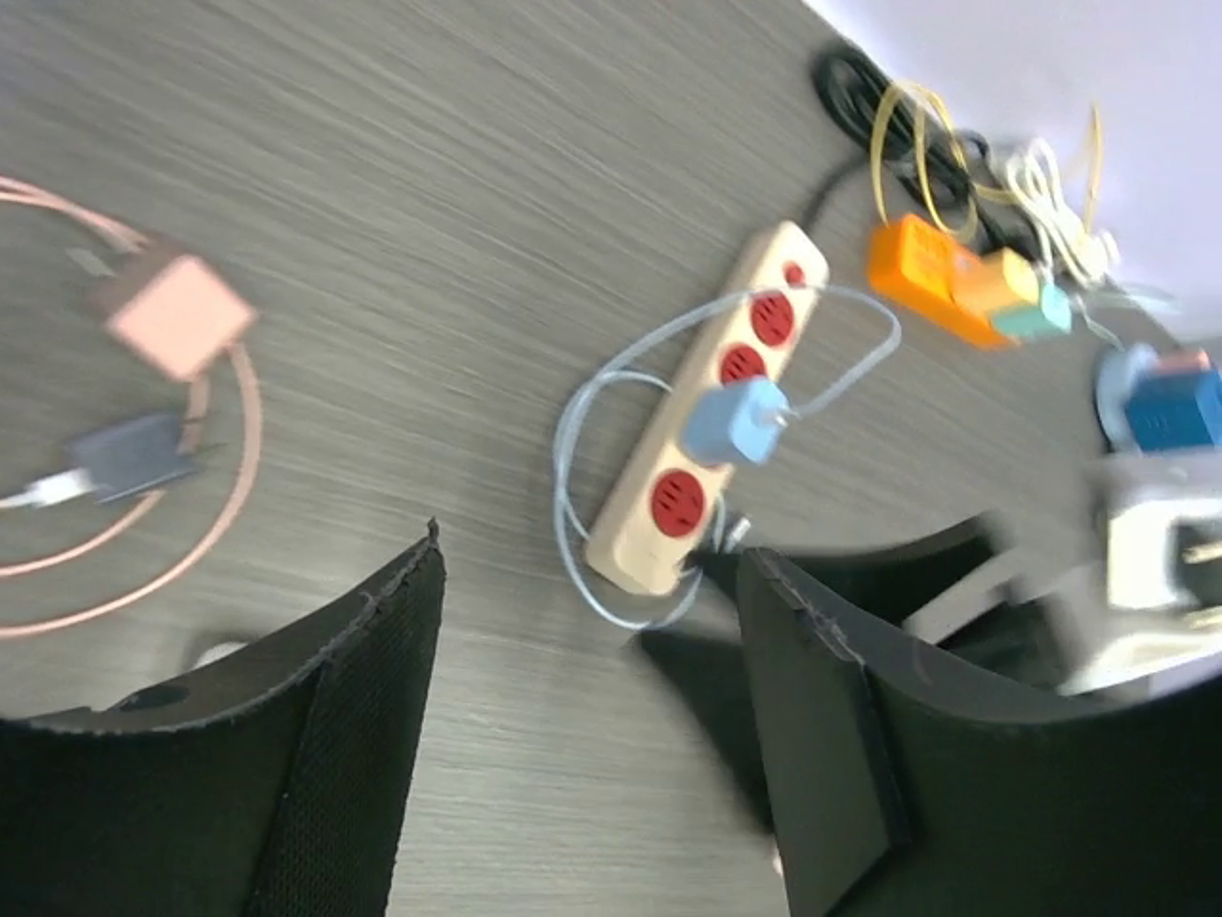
<question>Locate the beige power strip with one point.</question>
<answer>(627, 541)</answer>
<question>Locate the grey desk with one point.</question>
<answer>(382, 230)</answer>
<question>Can you see the light blue plug? Reply YES or NO.</question>
<answer>YES</answer>
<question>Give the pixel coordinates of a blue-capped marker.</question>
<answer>not in frame</answer>
